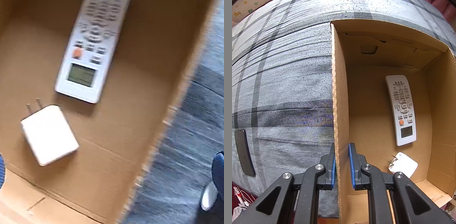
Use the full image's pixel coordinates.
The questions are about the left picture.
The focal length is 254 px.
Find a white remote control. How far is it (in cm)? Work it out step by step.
Location: (95, 41)
Endpoints: (71, 31), (116, 46)
Apparent size = √((116 - 71)² + (46 - 31)²) = 47 px
Actual size ≈ 4.9 cm
Distance = focal length · actual size / apparent size = 254 · 4.9 / 47 = 26.5 cm
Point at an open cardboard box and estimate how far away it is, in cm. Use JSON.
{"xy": [173, 48], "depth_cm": 26.4}
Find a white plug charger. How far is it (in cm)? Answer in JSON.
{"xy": [49, 134], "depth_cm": 23.5}
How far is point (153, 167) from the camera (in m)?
0.246
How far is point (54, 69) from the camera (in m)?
0.275
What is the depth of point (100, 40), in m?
0.254
